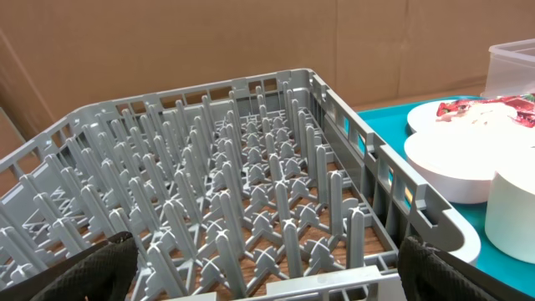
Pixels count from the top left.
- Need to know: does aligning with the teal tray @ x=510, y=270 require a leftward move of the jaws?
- no
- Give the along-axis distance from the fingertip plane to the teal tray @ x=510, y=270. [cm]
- 10.1 cm
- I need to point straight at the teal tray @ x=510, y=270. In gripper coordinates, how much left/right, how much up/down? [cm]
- right: 21.9 cm, then down: 13.1 cm
